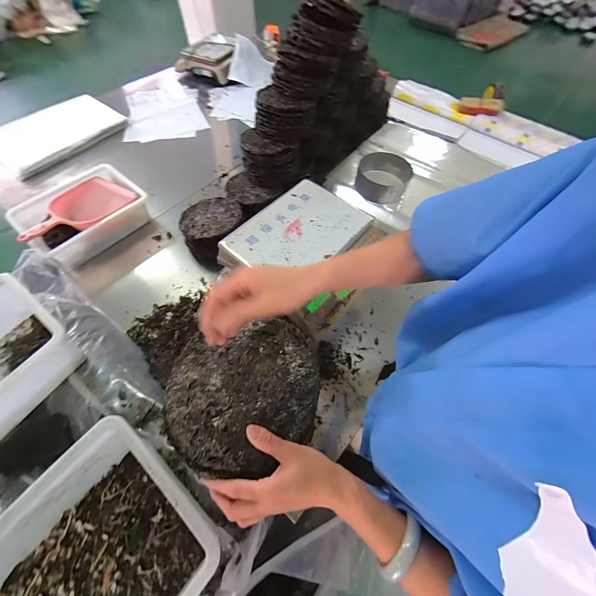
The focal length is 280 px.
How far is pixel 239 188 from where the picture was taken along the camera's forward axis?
881 mm

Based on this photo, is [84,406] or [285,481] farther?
[84,406]

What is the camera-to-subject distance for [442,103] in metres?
1.263

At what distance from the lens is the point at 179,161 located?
115.2 centimetres

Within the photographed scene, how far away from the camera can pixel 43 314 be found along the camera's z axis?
518 mm

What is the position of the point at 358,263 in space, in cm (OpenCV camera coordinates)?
(7.2, -4.1, 33.3)

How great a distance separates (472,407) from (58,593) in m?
0.607

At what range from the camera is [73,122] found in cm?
113.6

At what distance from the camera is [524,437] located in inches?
7.17

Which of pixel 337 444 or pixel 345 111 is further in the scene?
pixel 345 111

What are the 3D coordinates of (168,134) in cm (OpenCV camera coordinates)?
(-51.2, -64.4, 110.2)

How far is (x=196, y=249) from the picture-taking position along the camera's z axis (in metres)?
0.819

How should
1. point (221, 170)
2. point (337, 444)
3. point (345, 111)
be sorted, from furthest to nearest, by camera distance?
1. point (221, 170)
2. point (345, 111)
3. point (337, 444)

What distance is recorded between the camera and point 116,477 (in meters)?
0.467

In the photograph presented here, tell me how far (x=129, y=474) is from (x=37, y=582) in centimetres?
16.4

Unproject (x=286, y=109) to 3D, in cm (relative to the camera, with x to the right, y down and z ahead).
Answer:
(-3.3, -51.7, 76.6)

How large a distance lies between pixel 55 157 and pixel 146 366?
36.97 inches

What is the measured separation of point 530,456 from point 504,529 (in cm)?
5.1

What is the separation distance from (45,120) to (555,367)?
1.674m

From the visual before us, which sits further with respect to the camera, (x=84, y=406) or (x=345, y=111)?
(x=345, y=111)

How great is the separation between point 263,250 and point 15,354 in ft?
1.807

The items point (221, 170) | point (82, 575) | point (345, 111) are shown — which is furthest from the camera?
point (221, 170)

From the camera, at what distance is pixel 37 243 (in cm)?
77.2
